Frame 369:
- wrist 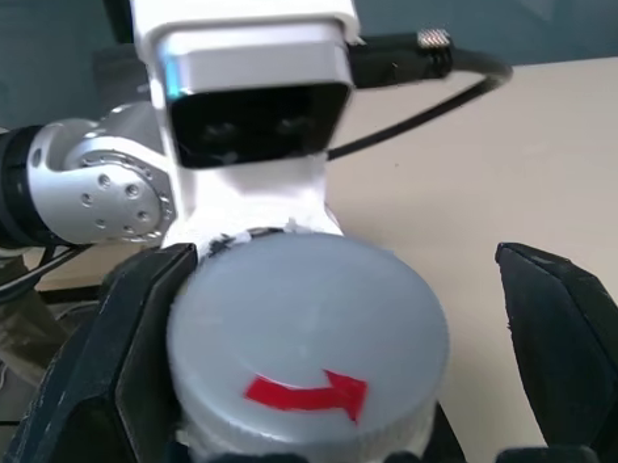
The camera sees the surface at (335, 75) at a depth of 121 millimetres.
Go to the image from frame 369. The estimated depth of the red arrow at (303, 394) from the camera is 92 millimetres.
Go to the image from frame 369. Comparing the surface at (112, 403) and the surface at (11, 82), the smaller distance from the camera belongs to the surface at (112, 403).
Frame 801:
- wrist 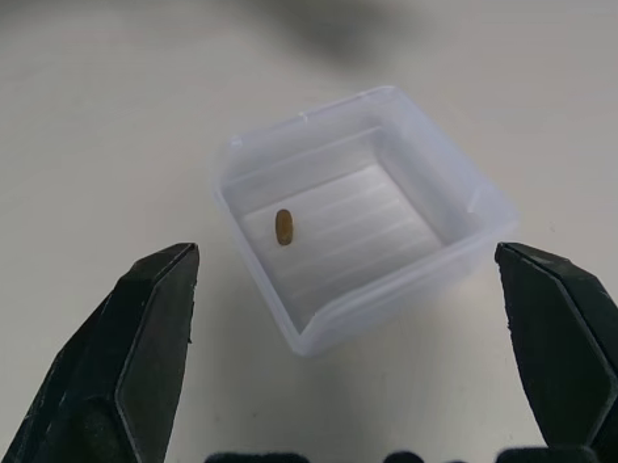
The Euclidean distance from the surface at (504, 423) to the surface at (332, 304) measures 87 millimetres.
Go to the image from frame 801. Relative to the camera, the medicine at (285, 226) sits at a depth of 259 millimetres.
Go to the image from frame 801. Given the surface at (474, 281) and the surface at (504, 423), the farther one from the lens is the surface at (474, 281).
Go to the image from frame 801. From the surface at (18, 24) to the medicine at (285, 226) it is 310 millimetres.
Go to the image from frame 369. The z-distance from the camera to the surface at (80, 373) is 78 millimetres.
